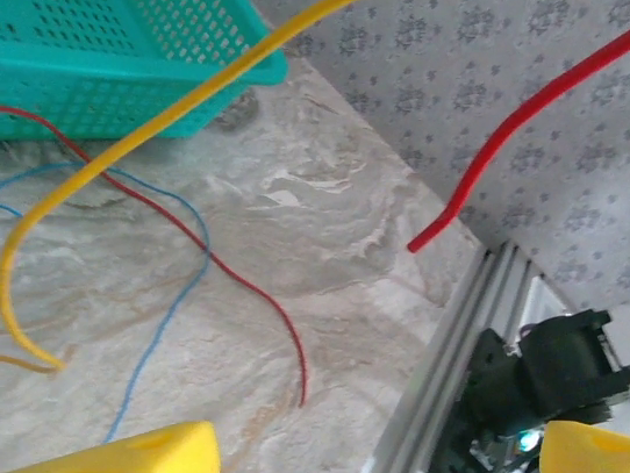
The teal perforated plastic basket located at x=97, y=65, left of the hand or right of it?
Left
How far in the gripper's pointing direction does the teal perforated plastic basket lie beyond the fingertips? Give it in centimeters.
20.2 centimetres
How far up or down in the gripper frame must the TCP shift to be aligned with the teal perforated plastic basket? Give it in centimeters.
6.9 centimetres up
